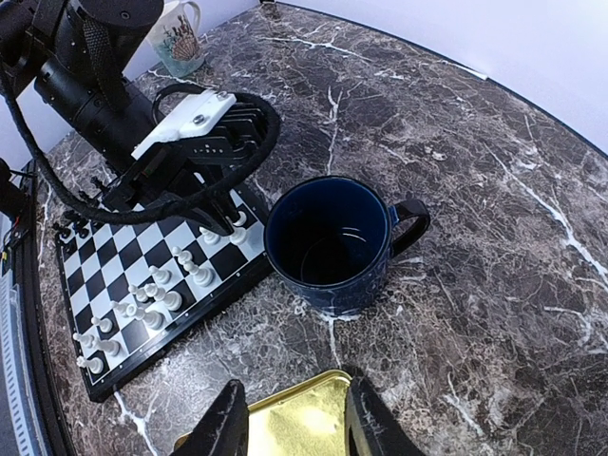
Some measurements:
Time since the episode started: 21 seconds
(1) how much farther is the point at <486, 180> compared to the point at <571, 314>
[centimeters]
Solution: 8.9
(2) Let me know how far beyond the point at <445, 409> the point at <397, 149> sits along the viewing direction. [centimeters]
Solution: 13.8
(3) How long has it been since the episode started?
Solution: It has been 21 seconds since the episode started.
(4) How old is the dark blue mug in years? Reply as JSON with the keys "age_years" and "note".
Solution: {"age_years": null, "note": "The mug's age can't be told from the photo."}
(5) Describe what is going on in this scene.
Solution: A robot arm is reaching over a chessboard on a dark marbled table, close to the white pieces. A dark blue mug stands beside the board, and a shiny gold object is partly visible near the black gripper fingers at the bottom. A light patterned mug is in the background.
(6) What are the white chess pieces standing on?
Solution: The white chess pieces are standing on a black and white chessboard.
